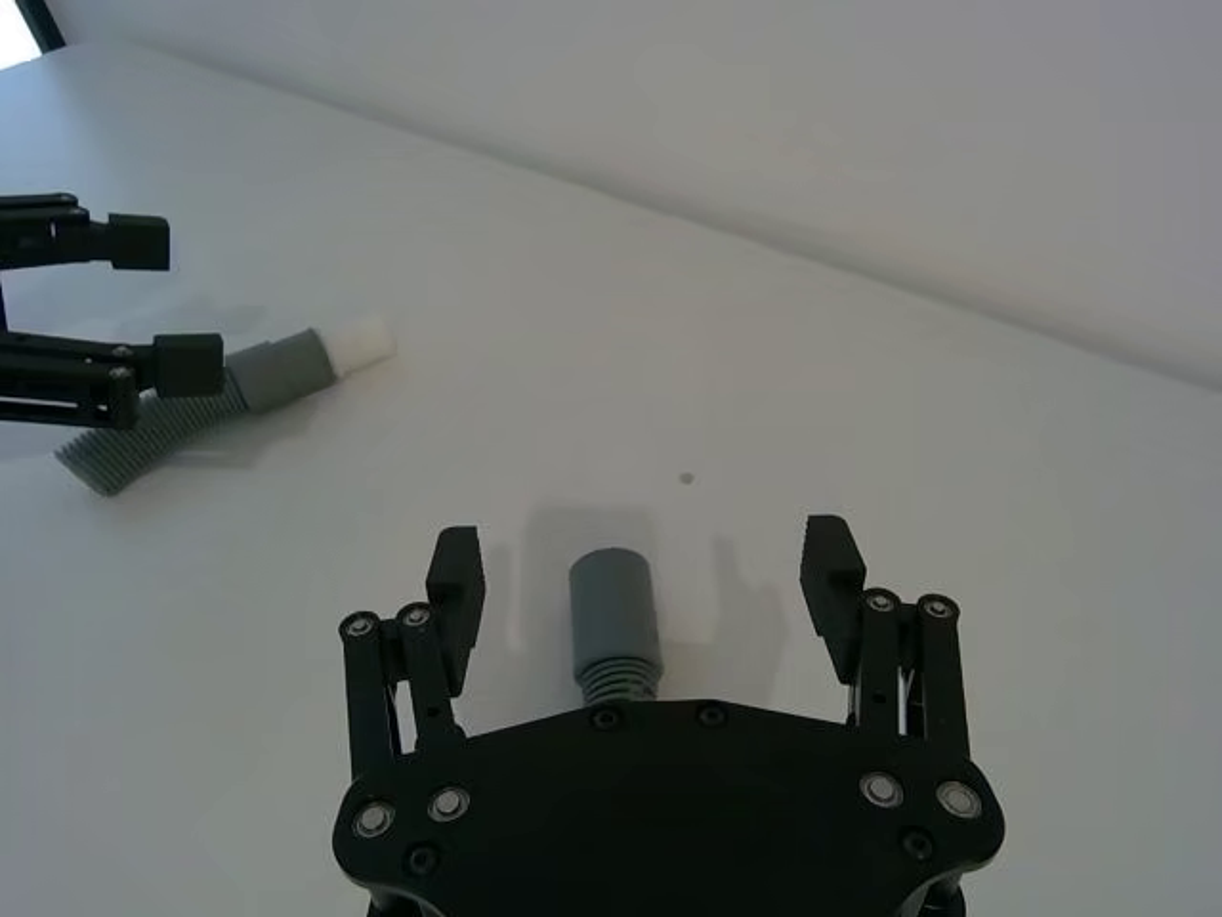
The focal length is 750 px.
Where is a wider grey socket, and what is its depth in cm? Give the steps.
Pixel: (615, 606)
Edge pixels: (571, 627), (657, 621)
Span in pixels = √((657 − 571)² + (627 − 621)²) = 86 px
Real span ≈ 2.5 cm
Distance = focal length × real span / span in pixels = 750 × 2.5 / 86 = 21.8 cm
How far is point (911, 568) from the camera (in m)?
0.263
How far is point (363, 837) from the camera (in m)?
0.100
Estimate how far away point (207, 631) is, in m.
0.248
